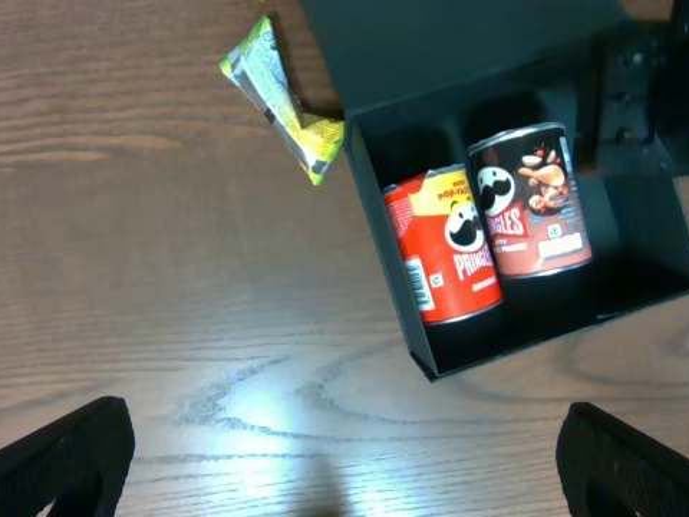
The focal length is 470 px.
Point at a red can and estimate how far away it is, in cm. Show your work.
Pixel: (442, 241)
Edges: (421, 173), (466, 316)
Size in pixels = √((466 − 421)² + (316 − 173)²) = 150 px
Real size ≈ 10.0 cm
Distance from the camera = focal length × real size / size in pixels = 470 × 10.0 / 150 = 31.3 cm
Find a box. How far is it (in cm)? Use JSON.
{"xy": [455, 71], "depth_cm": 31.1}
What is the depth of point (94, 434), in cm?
8.2
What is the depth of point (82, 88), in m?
0.374
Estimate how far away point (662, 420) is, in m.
0.391
